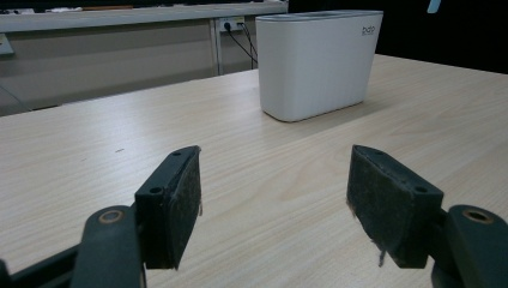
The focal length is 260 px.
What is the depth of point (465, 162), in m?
0.227
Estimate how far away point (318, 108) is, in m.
0.312
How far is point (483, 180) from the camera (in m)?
0.205
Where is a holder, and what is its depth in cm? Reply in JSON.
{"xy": [318, 59], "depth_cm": 27.8}
